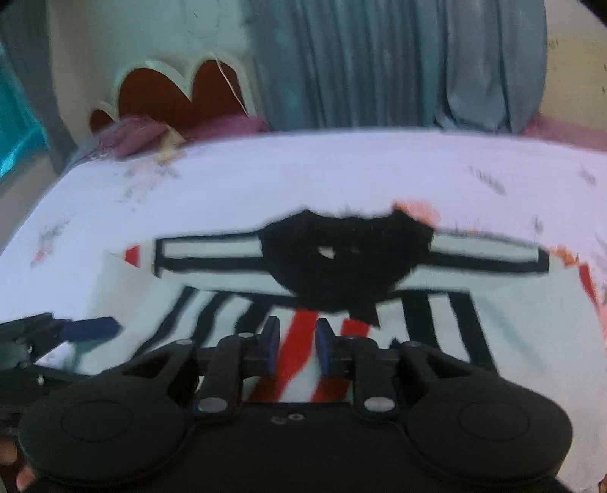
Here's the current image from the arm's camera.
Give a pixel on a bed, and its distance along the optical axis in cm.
(266,182), 35.3 cm

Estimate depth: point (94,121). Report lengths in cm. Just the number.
155.5

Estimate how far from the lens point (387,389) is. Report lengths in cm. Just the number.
6.3

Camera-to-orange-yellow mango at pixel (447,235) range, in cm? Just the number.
not in the image

